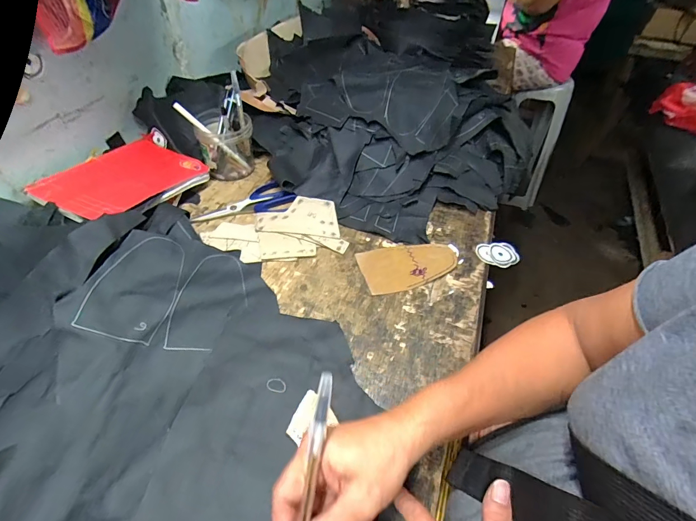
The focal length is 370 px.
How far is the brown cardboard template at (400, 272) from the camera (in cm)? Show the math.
Opposite edges: (362, 275), (458, 255)
Real size ~ 13.8 cm
Apparent size = sqrt((458 - 362)**2 + (275 - 255)**2) = 98 px
Distance = focal length * real size / apparent size = 370 * 13.8 / 98 = 52.1 cm
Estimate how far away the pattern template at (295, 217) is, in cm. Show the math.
Opposite edges: (256, 218), (339, 226)
Real size ~ 12.8 cm
Apparent size = sqrt((339 - 256)**2 + (226 - 218)**2) = 83 px
Distance = focal length * real size / apparent size = 370 * 12.8 / 83 = 57.1 cm
